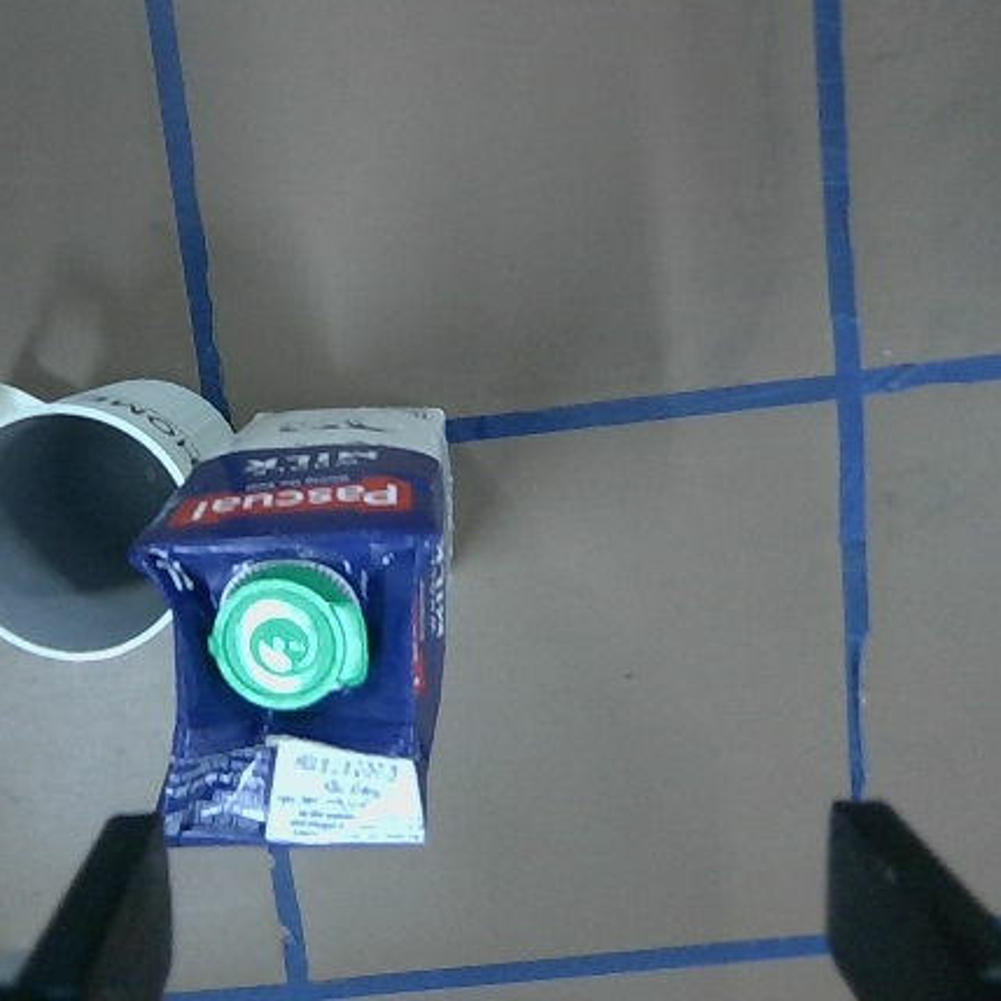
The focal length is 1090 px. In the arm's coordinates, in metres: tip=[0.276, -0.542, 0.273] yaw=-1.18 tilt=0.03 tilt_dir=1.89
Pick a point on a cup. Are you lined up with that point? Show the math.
Cup: at (50, 486)
Going straight down, the gripper lands at: (463, 511)
Gap right in the image ~ -0.158 m
Gap up in the image ~ 0.016 m
Image right, in the arm's axes = (cos(yaw), sin(yaw)) = (cos(-1.18), sin(-1.18)) = (0.381, -0.925)
Image up, in the arm's axes = (-sin(yaw), cos(yaw)) = (0.925, 0.381)
Move = gap right * image right + gap up * image up = -0.158 * (0.381, -0.925) + 0.016 * (0.925, 0.381) = (-0.045, 0.152) m
New position = tip + move = (0.276, -0.542) + (-0.045, 0.152) = (0.231, -0.390) m
Distance to move = sqrt((-0.045)**2 + 0.152**2) = 0.159 m
Lined up (within 0.02 m)? 0.159 >= 0.02, so no
